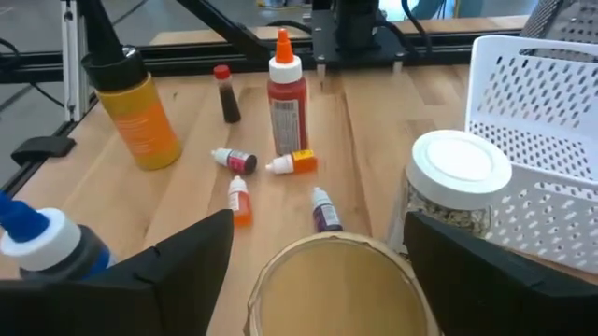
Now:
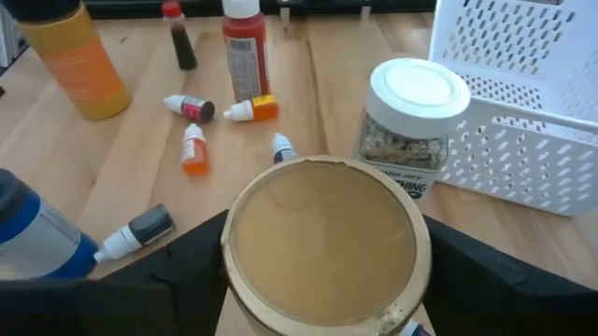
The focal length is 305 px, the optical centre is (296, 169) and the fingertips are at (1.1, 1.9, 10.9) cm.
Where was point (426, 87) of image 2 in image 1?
[467, 161]
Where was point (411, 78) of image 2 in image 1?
[452, 152]
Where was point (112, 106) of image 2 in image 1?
[165, 158]
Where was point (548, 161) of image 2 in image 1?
out of view
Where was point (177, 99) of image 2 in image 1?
[223, 152]
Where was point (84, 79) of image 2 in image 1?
[145, 136]
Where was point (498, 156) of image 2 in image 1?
[543, 219]
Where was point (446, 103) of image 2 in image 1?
[487, 178]
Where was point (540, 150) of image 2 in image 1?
[591, 216]
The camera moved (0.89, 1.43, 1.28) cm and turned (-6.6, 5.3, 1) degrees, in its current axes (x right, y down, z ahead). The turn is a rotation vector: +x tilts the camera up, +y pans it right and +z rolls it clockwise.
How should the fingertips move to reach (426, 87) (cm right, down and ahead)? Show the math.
In image 1: (467, 161)
Lens distortion: small
Without the rotation = (467, 161) rotated by (6.6, -5.3, -1) degrees = (433, 124)
Shift in y = 124 − 87 = 37 px
Pixels from centre = 124 − 169 = -45 px
Depth = (focal length × move down − pixels from centre × move ahead) / shift = (305 × 1.43 − (-45) × 1.28) / 37 = (436.15 − (-57.6)) / 37 = 493.75 / 37 = 13.3 cm
Right of the camera = (x − centre x) × depth / focal length = (426 − 296) × 13.3 / 305 = 5.7 cm
Down from the camera = (y − centre y) × depth / focal length = (87 − 169) × 13.3 / 305 = -3.6 cm
Offset = (right, down, depth) − fingertips = (5.7, -3.6, 13.3) − (1.1, 1.9, 10.9) = (4.6, -5.5, 2.4) cm
Would closing now pinch that exact spot? no
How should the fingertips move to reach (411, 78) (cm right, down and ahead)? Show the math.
In image 1: (452, 152)
Lens distortion: small
Without the rotation = (452, 152) rotated by (6.6, -5.3, -1) degrees = (419, 115)
Shift in y = 115 − 78 = 37 px
Pixels from centre = 115 − 169 = -54 px
Depth = (focal length × move down − pixels from centre × move ahead) / shift = (305 × 1.43 − (-54) × 1.28) / 37 = (436.15 − (-69.12)) / 37 = 505.27 / 37 = 13.7 cm
Right of the camera = (x − centre x) × depth / focal length = (411 − 296) × 13.7 / 305 = 5.2 cm
Down from the camera = (y − centre y) × depth / focal length = (78 − 169) × 13.7 / 305 = -4.1 cm
Offset = (right, down, depth) − fingertips = (5.2, -4.1, 13.7) − (1.1, 1.9, 10.9) = (4.1, -6.0, 2.8) cm
Would closing now pinch that exact spot? no
